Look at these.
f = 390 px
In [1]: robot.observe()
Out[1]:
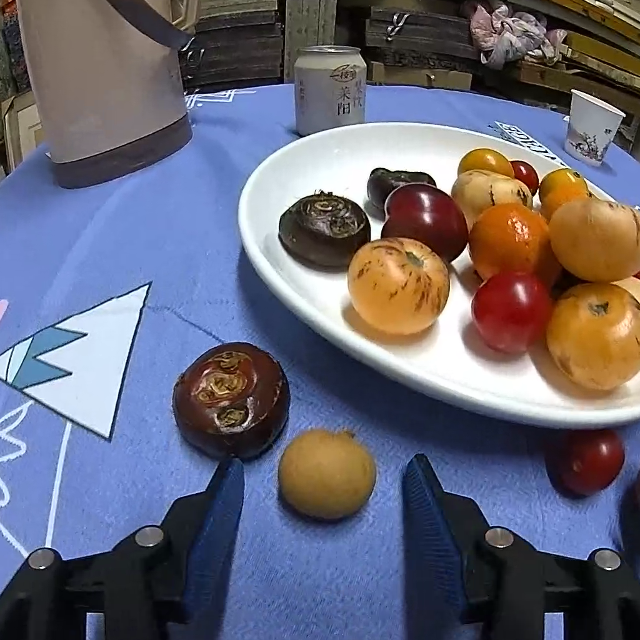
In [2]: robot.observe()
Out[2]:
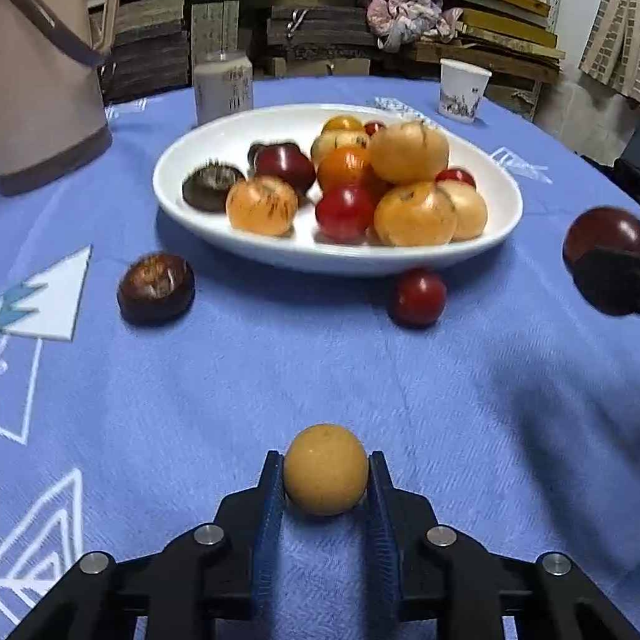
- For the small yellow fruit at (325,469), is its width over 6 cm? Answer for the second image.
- No.
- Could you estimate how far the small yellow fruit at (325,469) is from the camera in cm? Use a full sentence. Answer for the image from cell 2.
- The small yellow fruit at (325,469) lies at roughly 10.7 cm from the camera.
